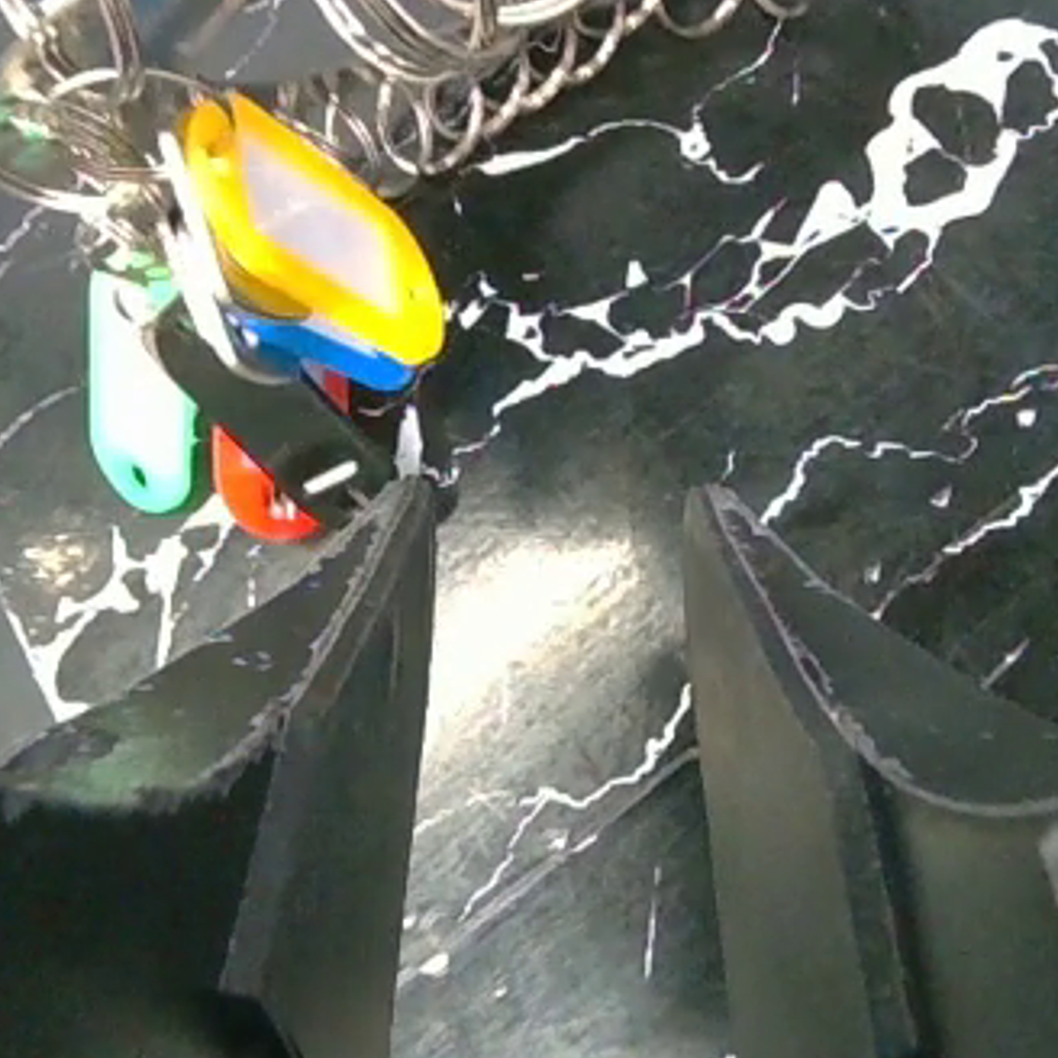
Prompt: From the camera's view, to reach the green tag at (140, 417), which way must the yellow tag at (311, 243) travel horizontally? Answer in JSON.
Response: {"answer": "left"}

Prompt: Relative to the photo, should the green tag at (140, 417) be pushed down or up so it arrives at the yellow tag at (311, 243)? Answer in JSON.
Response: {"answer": "up"}

